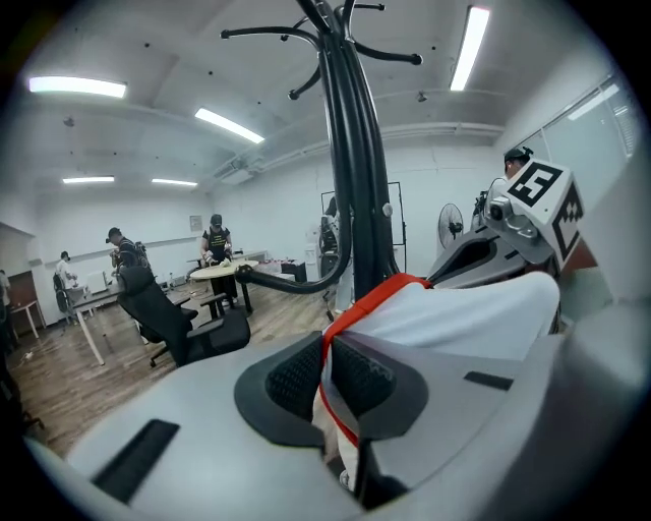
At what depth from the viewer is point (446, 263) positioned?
0.151m

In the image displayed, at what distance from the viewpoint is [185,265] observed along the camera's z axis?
3.884 meters

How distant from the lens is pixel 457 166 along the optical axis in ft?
6.967

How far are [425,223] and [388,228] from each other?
3.080 metres

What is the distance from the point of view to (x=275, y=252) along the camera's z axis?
3888mm

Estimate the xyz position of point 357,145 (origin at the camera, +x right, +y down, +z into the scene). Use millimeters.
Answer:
(30, -102, 120)

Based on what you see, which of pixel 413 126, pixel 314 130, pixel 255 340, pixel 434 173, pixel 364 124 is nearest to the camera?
pixel 364 124

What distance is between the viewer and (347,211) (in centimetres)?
13.9

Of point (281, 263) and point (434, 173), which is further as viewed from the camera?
point (281, 263)

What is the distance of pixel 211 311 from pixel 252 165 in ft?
11.115

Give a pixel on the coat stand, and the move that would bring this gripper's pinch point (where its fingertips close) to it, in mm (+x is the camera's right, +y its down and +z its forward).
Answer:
(356,203), offset (21, -103, 23)

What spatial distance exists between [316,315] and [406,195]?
2.628 meters

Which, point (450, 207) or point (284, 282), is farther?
point (450, 207)

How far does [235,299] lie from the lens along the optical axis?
2.550 metres

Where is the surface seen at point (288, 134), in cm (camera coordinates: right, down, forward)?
(-77.5, -263.1, 272.7)

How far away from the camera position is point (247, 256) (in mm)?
3534

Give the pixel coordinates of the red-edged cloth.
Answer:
(457, 316)

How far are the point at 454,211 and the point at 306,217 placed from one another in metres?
2.877

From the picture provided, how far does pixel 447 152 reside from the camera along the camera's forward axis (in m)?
2.149
